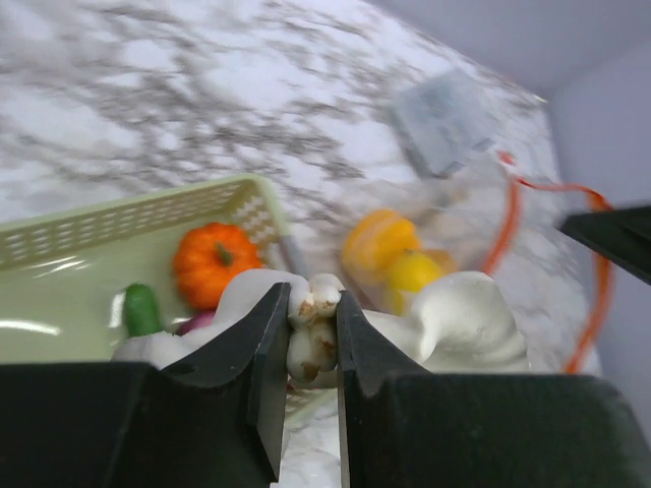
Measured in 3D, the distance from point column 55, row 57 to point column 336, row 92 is 32.9 cm.
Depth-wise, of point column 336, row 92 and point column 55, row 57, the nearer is point column 55, row 57.
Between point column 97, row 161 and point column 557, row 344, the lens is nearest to point column 97, row 161.
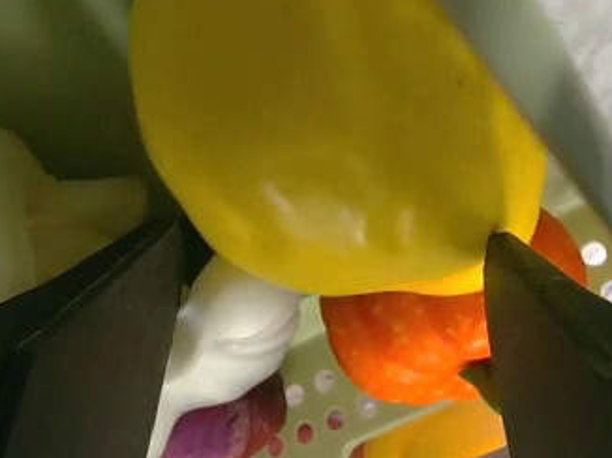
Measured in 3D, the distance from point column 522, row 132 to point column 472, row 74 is 1.9 cm.
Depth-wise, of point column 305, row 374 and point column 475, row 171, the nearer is point column 475, row 171.
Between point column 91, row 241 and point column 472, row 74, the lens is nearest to point column 472, row 74.
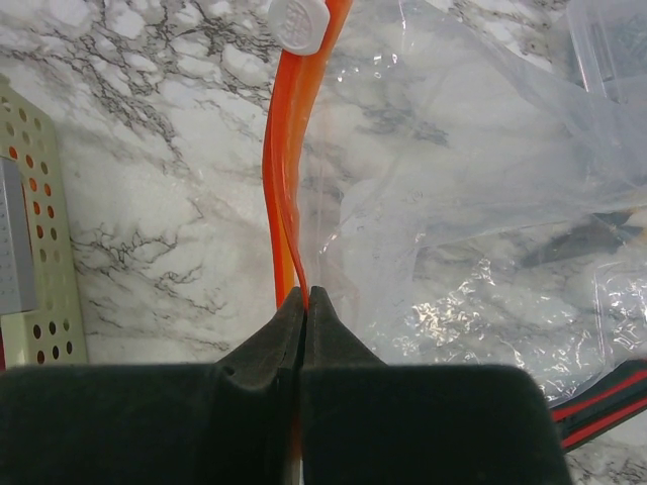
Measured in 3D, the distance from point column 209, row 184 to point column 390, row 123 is 14.3 cm.
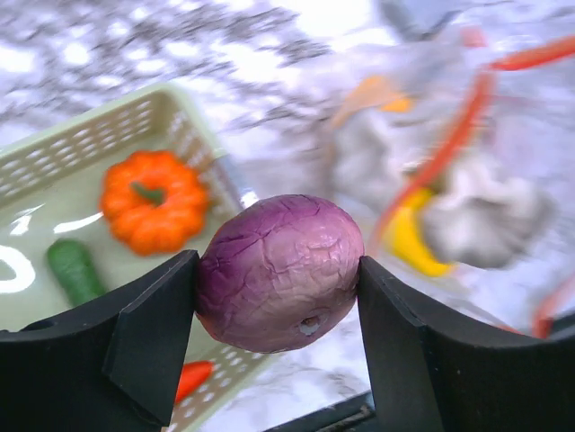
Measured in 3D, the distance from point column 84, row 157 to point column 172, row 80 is 10.9 cm.
